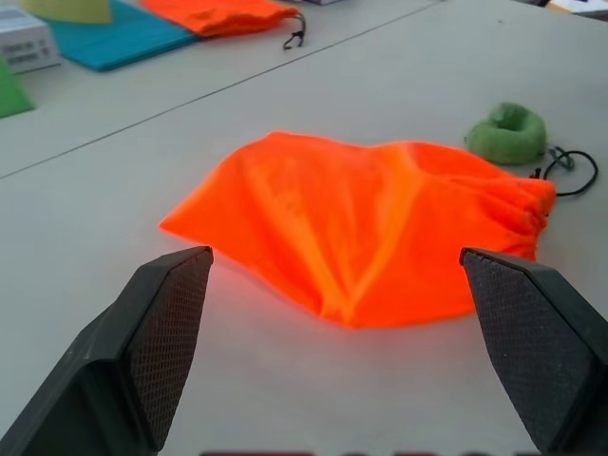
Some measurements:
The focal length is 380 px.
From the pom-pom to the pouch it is 6 inches.
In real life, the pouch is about 7 inches long.
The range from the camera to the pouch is 7 inches.
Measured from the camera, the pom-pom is 11 inches away.
